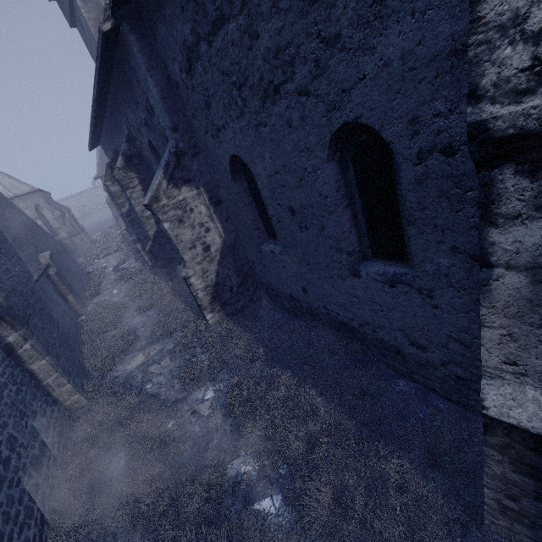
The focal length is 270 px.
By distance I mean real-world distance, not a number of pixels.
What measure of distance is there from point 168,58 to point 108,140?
9.83 metres

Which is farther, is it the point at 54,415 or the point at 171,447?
the point at 54,415

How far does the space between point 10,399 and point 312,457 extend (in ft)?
18.5

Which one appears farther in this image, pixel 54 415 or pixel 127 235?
pixel 127 235

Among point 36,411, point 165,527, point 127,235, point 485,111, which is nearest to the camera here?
point 485,111

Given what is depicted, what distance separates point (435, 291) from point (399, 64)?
2.39 m

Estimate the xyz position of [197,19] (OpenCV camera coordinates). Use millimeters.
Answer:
(-1089, -3732, 4027)

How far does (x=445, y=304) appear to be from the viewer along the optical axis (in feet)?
10.6

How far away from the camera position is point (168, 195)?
20.8 ft

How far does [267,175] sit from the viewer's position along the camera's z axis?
15.6 ft

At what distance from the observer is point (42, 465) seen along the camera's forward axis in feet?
15.8

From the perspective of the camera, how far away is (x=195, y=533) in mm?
3422

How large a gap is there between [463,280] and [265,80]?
3.47 meters

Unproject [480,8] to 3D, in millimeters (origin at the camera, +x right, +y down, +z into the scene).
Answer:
(1039, -1299, 1343)

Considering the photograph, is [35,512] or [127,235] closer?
[35,512]

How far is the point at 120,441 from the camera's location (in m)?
5.64

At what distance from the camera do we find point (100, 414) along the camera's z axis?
5.96 m

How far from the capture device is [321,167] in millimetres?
3639

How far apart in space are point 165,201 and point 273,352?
14.0ft

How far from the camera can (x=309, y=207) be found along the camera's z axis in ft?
14.0

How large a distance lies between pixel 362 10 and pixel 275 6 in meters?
1.15

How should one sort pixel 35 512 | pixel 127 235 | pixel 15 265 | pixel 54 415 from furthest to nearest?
1. pixel 127 235
2. pixel 15 265
3. pixel 54 415
4. pixel 35 512

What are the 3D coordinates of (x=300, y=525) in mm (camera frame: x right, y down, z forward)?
(350, 3048, 3246)
